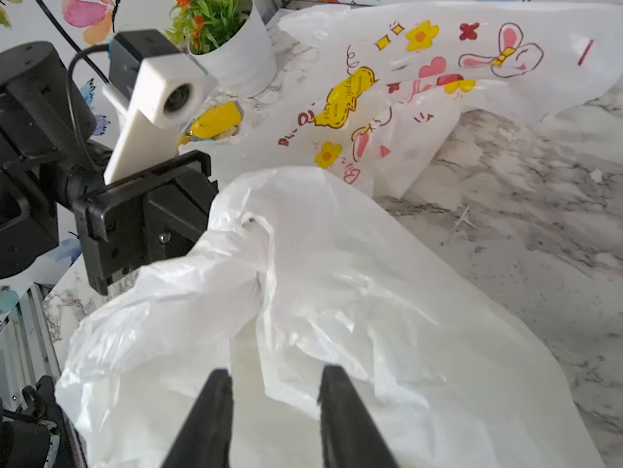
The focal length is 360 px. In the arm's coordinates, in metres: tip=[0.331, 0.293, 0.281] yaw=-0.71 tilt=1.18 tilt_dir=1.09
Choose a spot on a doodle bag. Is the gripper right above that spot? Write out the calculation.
Doodle bag: at (423, 62)
Going straight down, the gripper lands at: (429, 455)
Gap right in the image ≈ 0.087 m
Gap up in the image ≈ 0.338 m
Image right, in the arm's axes = (cos(yaw), sin(yaw)) = (cos(-0.71), sin(-0.71)) = (0.758, -0.652)
Image up, in the arm's axes = (-sin(yaw), cos(yaw)) = (0.652, 0.758)
Move = gap right · image right + gap up · image up = 0.087 · (0.758, -0.652) + 0.338 · (0.652, 0.758) = (0.286, 0.199) m
Goal = tip + move = (0.331, 0.293) + (0.286, 0.199) = (0.617, 0.492) m
Length of the move = √(0.286² + 0.199²) = 0.348 m
Lined up (within 0.02 m)? 0.348 ≥ 0.02, so no
